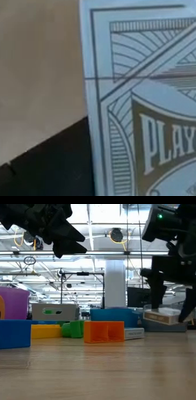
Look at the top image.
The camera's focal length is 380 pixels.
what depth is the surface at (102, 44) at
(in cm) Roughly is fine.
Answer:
9 cm.
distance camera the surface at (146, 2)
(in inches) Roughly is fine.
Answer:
3 in.
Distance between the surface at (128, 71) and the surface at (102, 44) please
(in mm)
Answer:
9 mm.
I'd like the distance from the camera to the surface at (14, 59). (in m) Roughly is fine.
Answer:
0.13 m.
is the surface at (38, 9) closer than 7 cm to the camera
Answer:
No.
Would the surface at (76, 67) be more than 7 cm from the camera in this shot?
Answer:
Yes.
